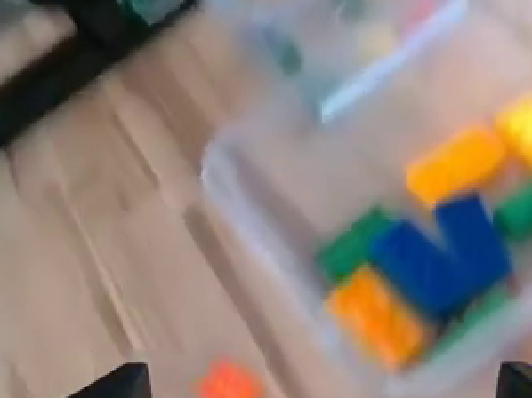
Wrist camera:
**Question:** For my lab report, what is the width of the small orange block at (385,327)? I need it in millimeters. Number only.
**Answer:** 42

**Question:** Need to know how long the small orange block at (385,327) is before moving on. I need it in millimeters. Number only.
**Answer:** 70

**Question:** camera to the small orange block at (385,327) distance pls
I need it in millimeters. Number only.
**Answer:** 394

